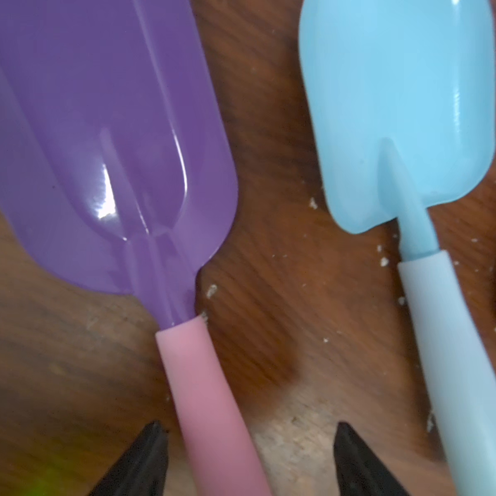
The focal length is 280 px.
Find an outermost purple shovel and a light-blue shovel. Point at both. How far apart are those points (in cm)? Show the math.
Outermost purple shovel: pixel (89, 141), depth ≈ 9.0 cm
Light-blue shovel: pixel (399, 108), depth ≈ 10.8 cm
Offset in the image plane ≈ 11.2 cm
Depth offset = 10.8 - 9.0 = 1.8 cm
Distance = sqrt(offset in the image plane^2 + depth offset^2) = sqrt(11.2^2 + 1.8^2) = 11.3 cm
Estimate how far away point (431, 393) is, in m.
0.112
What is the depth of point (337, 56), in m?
0.100
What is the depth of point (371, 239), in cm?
11.5
